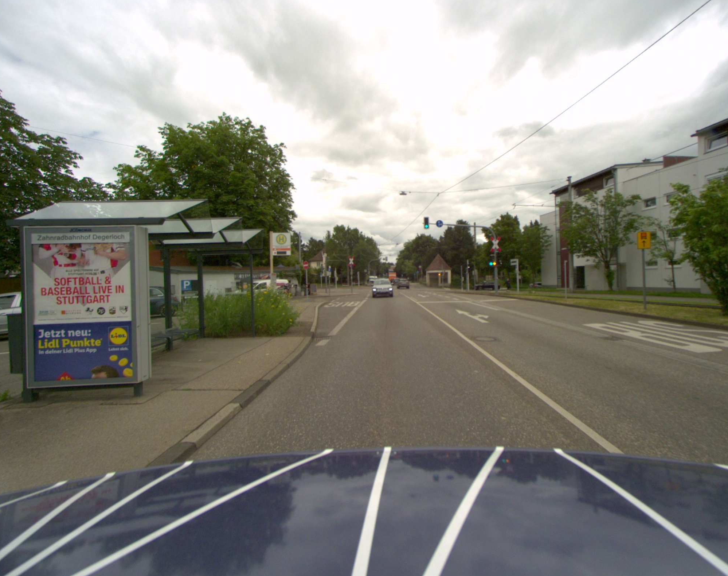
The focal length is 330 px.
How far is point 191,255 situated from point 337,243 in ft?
229

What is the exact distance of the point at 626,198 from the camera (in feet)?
88.3

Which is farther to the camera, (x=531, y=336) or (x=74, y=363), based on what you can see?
(x=531, y=336)

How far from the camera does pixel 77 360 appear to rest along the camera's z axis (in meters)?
4.43

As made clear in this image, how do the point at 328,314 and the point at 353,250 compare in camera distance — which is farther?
the point at 353,250

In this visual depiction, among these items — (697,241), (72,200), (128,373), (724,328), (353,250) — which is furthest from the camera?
(353,250)

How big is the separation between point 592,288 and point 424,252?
152 feet

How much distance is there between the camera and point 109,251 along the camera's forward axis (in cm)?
438

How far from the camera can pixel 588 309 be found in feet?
44.8

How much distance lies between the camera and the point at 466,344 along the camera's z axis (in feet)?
26.6

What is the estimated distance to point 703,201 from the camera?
8.37 m

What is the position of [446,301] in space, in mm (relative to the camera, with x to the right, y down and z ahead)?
(5681, 922, 22137)

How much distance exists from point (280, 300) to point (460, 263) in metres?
52.8

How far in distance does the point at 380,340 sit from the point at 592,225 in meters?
26.0

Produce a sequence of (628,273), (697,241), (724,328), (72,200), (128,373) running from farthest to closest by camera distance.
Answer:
1. (628,273)
2. (72,200)
3. (697,241)
4. (724,328)
5. (128,373)

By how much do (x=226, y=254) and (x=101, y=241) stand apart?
3.09 m

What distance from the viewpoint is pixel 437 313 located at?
50.1ft

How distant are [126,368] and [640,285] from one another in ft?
111

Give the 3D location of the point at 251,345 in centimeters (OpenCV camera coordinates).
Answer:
(-285, 147, 879)

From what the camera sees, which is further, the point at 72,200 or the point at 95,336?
the point at 72,200

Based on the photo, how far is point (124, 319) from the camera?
14.4 ft

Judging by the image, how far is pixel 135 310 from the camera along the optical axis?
4481 mm

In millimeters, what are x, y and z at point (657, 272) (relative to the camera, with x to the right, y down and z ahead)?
(23231, -1199, 24417)
